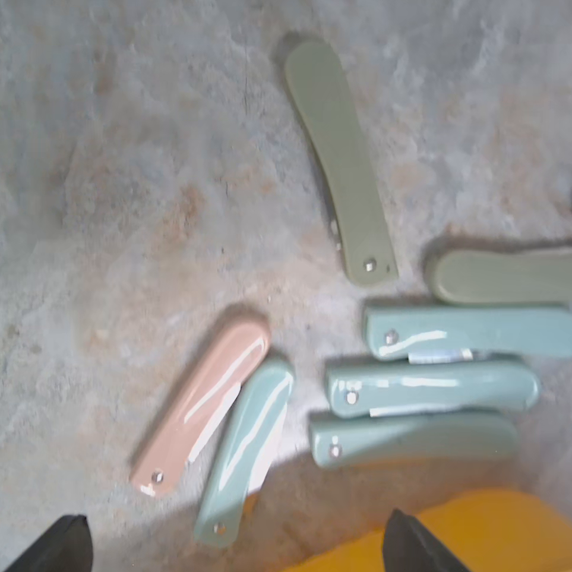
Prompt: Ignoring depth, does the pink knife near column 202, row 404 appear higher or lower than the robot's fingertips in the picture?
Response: higher

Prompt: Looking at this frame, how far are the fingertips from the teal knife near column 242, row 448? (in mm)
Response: ~92 millimeters

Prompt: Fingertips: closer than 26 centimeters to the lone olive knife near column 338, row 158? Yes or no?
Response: yes

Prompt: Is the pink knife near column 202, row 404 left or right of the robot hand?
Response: left

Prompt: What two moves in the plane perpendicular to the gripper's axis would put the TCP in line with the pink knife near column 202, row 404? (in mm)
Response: 17 millimeters left, 32 millimeters down

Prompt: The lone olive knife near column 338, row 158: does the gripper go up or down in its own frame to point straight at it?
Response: up

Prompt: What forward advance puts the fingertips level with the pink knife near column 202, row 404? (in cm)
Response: ~8 centimeters

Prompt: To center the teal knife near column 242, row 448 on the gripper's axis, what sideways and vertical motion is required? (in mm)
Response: 1 millimeter right / 53 millimeters down

